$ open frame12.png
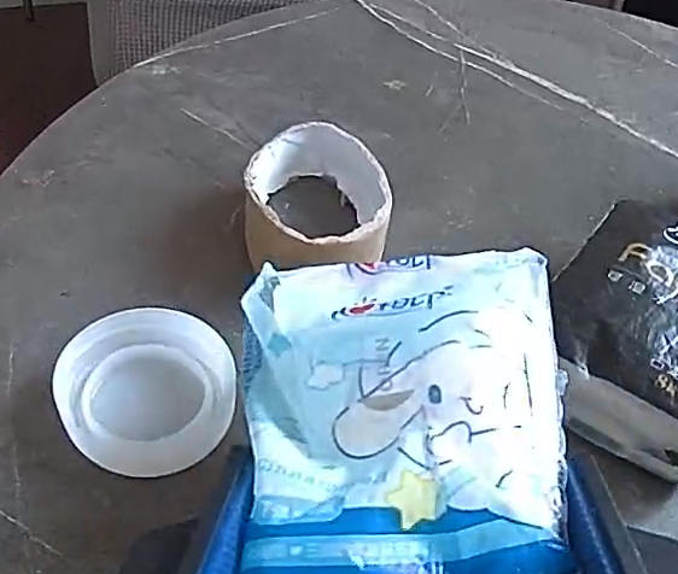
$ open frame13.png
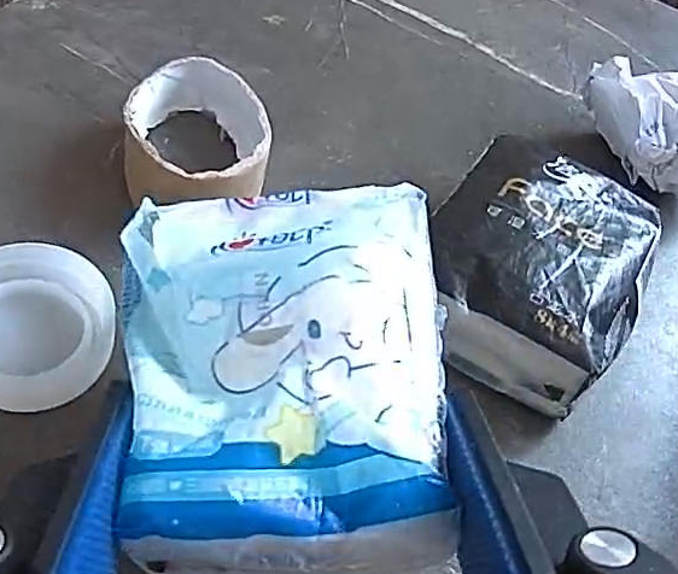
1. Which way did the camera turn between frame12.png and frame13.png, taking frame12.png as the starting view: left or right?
Right
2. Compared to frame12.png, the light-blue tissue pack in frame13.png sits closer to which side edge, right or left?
Left
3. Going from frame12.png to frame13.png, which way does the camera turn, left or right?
Right
